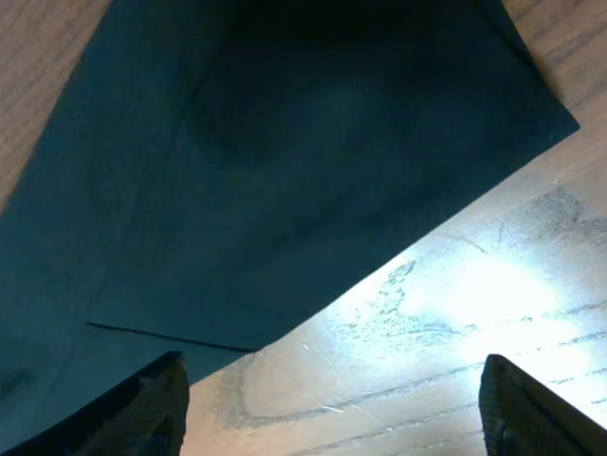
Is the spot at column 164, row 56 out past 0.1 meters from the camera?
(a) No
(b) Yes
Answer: b
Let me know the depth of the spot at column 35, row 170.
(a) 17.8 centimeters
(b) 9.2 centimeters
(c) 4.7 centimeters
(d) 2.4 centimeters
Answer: a
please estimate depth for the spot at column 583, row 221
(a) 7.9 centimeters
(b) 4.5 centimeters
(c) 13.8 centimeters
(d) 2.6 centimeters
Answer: c
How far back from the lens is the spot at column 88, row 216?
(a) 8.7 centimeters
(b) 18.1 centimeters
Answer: b
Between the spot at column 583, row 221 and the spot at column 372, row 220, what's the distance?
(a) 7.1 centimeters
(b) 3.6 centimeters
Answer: a
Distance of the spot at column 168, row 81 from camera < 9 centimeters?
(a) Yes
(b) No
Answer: b
